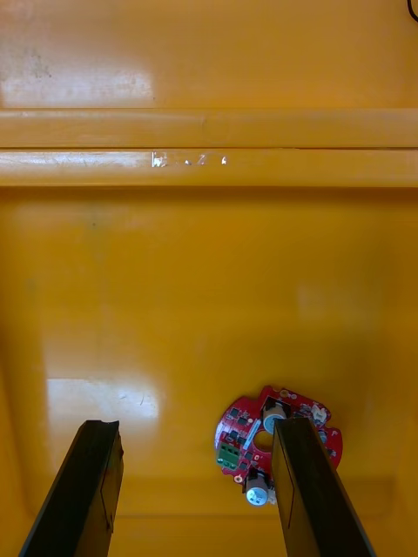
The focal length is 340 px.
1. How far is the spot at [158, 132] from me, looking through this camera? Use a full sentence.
The z-distance from the camera to the spot at [158, 132] is 0.139 meters.
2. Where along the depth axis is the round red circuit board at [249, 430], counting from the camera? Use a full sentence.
From where the picture was taken, the round red circuit board at [249, 430] is about 0.249 meters away.
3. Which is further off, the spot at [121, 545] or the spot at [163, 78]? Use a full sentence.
Comparing the spot at [163, 78] and the spot at [121, 545], the more distant object is the spot at [121, 545].
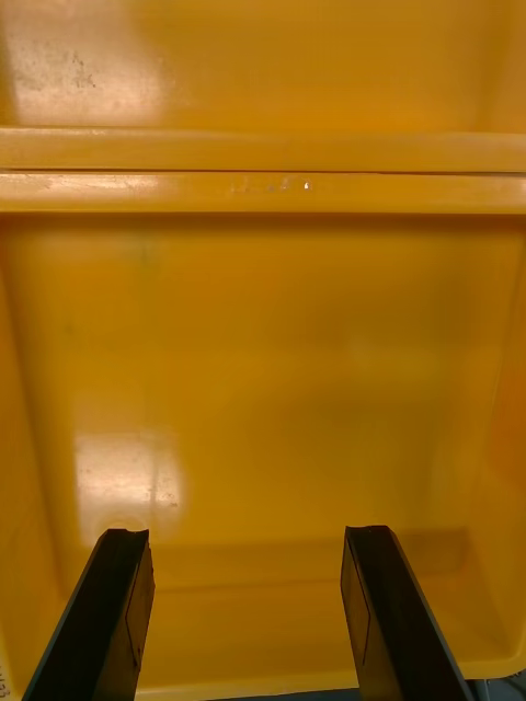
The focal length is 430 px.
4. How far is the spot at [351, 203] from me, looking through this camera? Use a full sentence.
The z-distance from the camera to the spot at [351, 203] is 0.176 meters.
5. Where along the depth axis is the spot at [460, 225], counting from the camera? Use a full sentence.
From where the picture was taken, the spot at [460, 225] is about 0.245 meters away.
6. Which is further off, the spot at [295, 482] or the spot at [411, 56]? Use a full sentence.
Comparing the spot at [411, 56] and the spot at [295, 482], the more distant object is the spot at [295, 482].
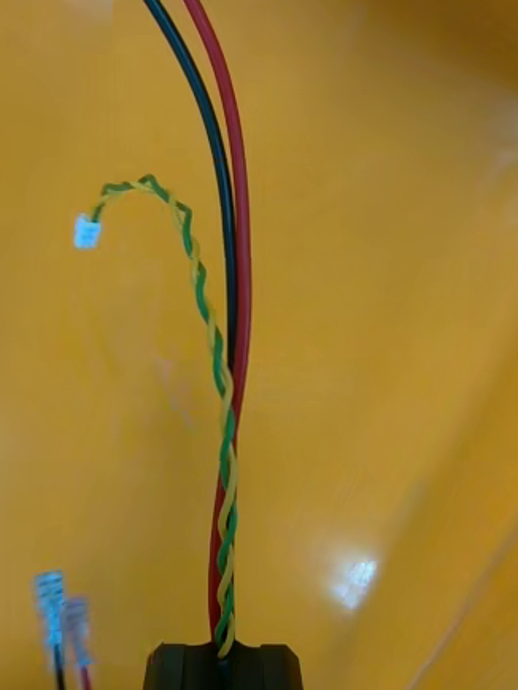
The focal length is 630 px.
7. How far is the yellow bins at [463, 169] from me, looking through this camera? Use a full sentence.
The z-distance from the camera to the yellow bins at [463, 169] is 0.190 meters.
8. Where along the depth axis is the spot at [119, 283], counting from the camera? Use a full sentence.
From where the picture was taken, the spot at [119, 283] is about 0.183 meters away.
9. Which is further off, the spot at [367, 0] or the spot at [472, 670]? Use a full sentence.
Comparing the spot at [472, 670] and the spot at [367, 0], the more distant object is the spot at [472, 670].
